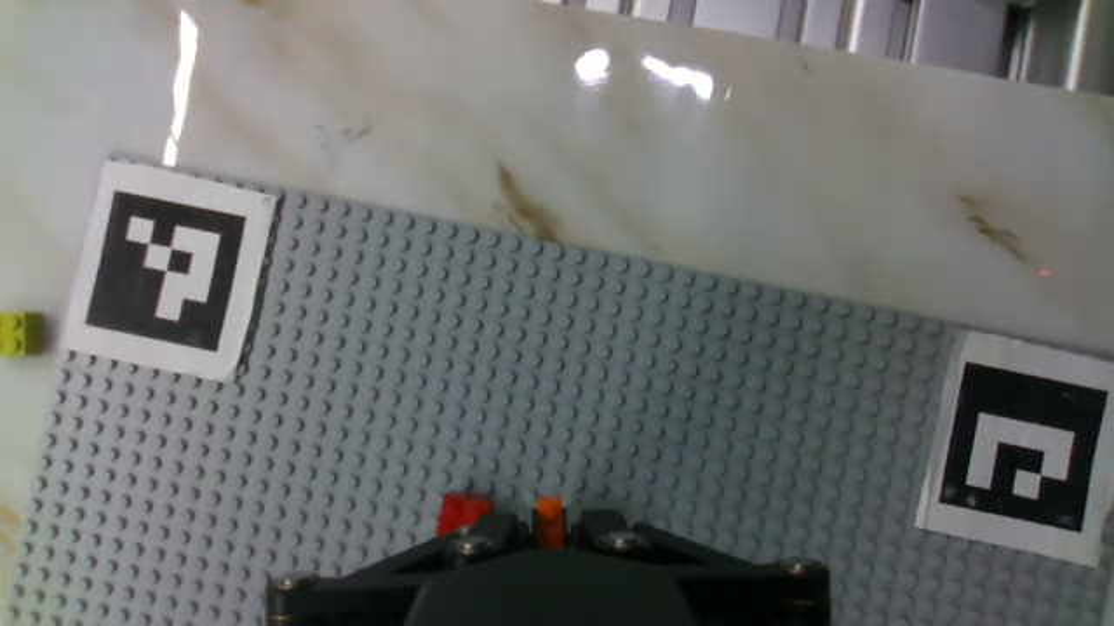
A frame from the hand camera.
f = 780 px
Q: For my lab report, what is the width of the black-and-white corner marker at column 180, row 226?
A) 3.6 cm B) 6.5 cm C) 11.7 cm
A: B)
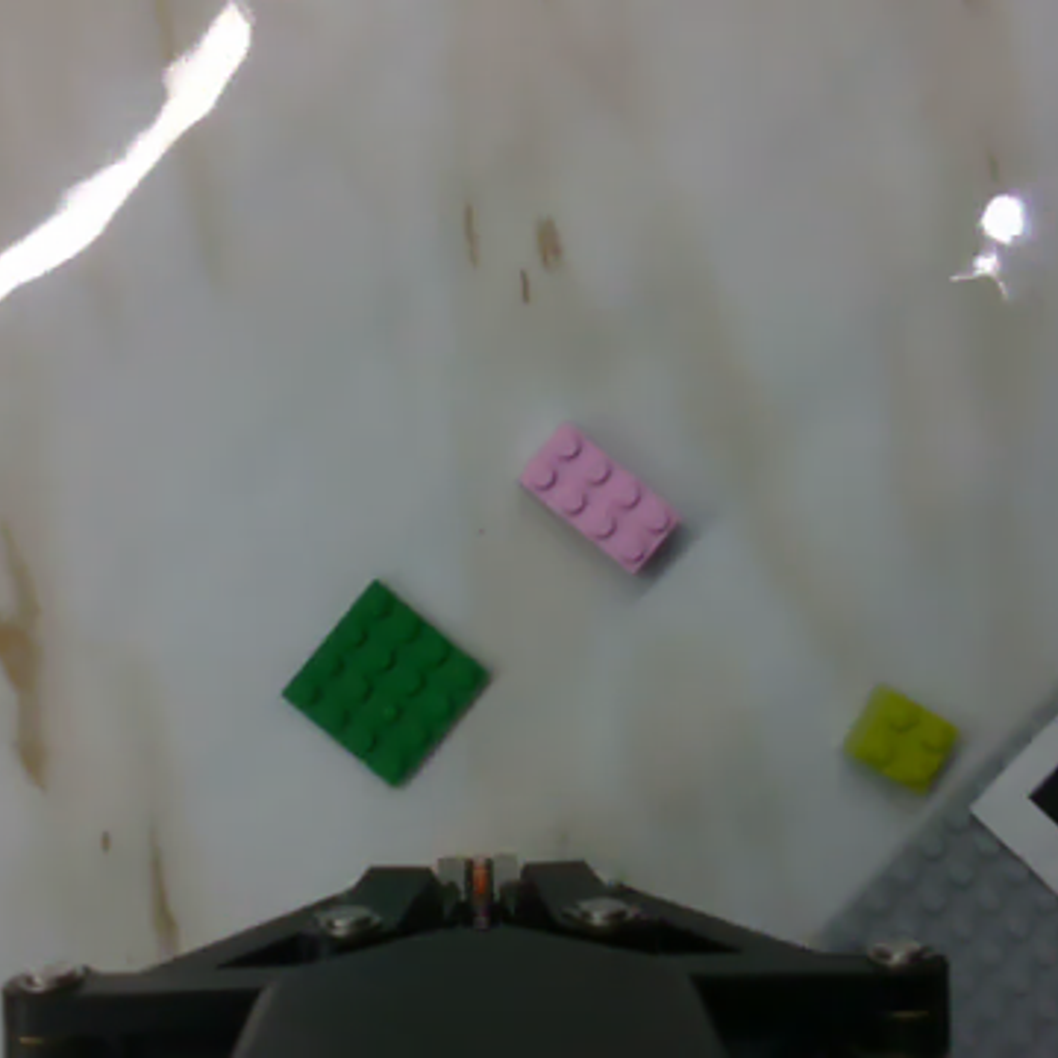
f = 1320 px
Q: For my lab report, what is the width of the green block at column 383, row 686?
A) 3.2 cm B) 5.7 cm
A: A)
